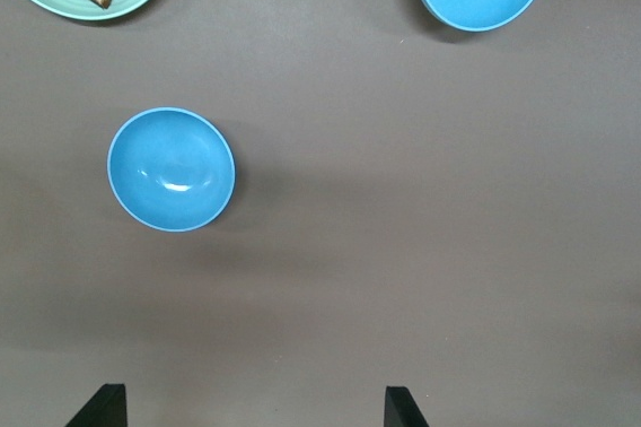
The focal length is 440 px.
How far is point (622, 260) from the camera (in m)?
0.588
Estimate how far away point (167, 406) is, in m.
0.622
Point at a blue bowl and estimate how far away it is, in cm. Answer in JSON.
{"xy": [170, 163], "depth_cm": 49.6}
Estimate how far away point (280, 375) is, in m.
0.616
